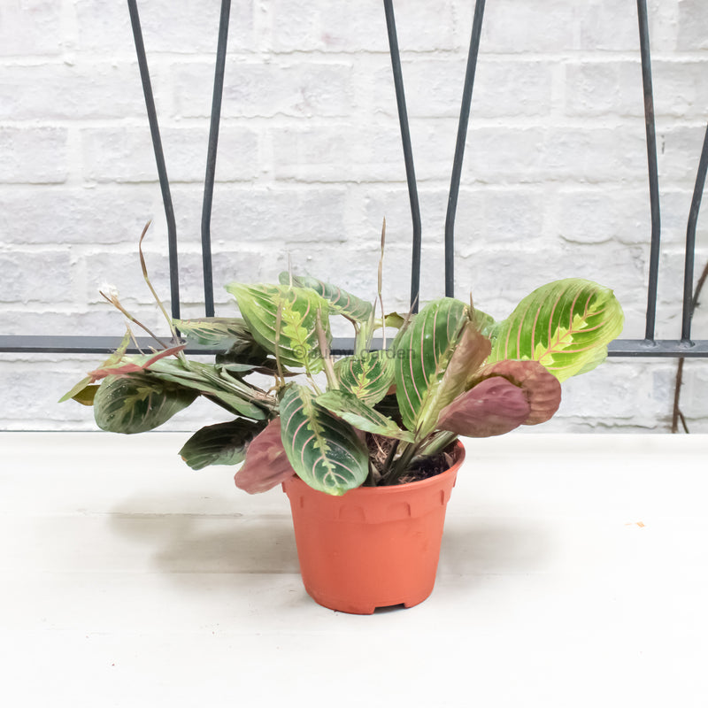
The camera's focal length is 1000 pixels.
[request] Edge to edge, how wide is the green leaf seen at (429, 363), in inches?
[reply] 1.8in.
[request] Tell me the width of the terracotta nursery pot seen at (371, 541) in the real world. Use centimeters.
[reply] 10.5cm.
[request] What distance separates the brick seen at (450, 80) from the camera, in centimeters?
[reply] 137.5cm.
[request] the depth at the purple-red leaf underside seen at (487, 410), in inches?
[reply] 24.6in.
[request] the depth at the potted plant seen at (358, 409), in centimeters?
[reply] 64.0cm.
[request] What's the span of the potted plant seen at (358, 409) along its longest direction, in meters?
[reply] 0.339m.
